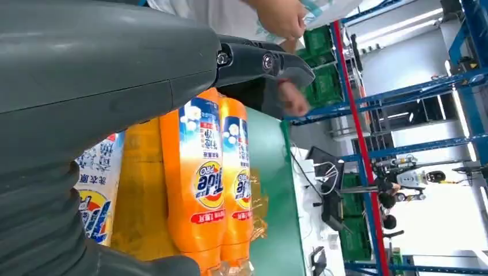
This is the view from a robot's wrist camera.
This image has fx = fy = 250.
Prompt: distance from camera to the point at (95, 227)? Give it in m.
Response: It's roughly 0.210 meters from the lens.

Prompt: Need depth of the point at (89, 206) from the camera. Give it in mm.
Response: Roughly 208 millimeters.

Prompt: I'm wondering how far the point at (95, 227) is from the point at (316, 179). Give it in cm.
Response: approx 64.3 centimeters

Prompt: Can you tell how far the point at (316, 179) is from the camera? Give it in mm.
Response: 754 millimeters, roughly.

